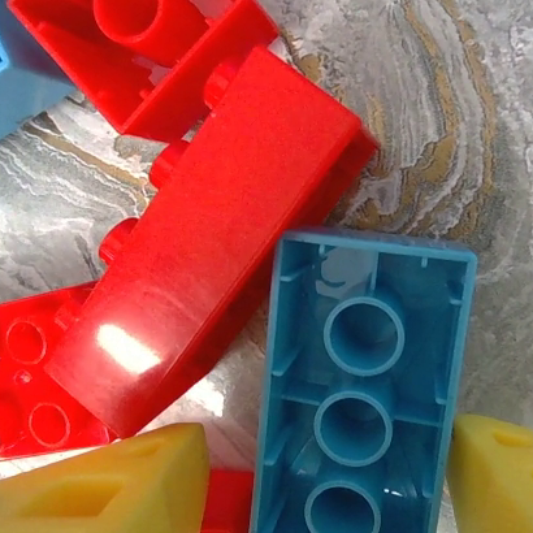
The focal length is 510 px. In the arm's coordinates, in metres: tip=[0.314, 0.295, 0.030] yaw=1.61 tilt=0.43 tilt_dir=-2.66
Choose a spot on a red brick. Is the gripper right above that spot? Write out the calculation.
Red brick: at (215, 261)
Going straight down, the gripper lands at: (325, 442)
Offset right in the picture: about -0.013 m
Offset up in the picture: about 0.035 m
Picture right, in the arm's axes = (cos(yaw), sin(yaw)) = (cos(1.61), sin(1.61)) = (-0.039, 0.999)
Picture up, in the arm's axes = (-sin(yaw), cos(yaw)) = (-0.999, -0.039)
Move = offset right * picture right + offset up * picture up = -0.013 * (-0.039, 0.999) + 0.035 * (-0.999, -0.039) = (-0.034, -0.014) m
Goal = tip + move = (0.314, 0.295) + (-0.034, -0.014) = (0.280, 0.281) m
Length of the move = sqrt((-0.034)^2 + (-0.014)^2) = 0.037 m
Lined up (within 0.02 m)? 0.037 >= 0.02, so no
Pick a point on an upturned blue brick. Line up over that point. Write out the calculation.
Upturned blue brick: at (365, 393)
Going straight down, the gripper lands at: (325, 442)
Offset right in the picture: about 0.008 m
Offset up in the picture: about 0.012 m
Picture right, in the arm's axes = (cos(yaw), sin(yaw)) = (cos(1.61), sin(1.61)) = (-0.039, 0.999)
Picture up, in the arm's axes = (-sin(yaw), cos(yaw)) = (-0.999, -0.039)
Move = offset right * picture right + offset up * picture up = 0.008 * (-0.039, 0.999) + 0.012 * (-0.999, -0.039) = (-0.012, 0.008) m
Goal = tip + move = (0.314, 0.295) + (-0.012, 0.008) = (0.302, 0.303) m
Length of the move = sqrt((-0.012)^2 + 0.008^2) = 0.014 m
Lined up already (within 0.02 m)? 0.014 < 0.02, so yes
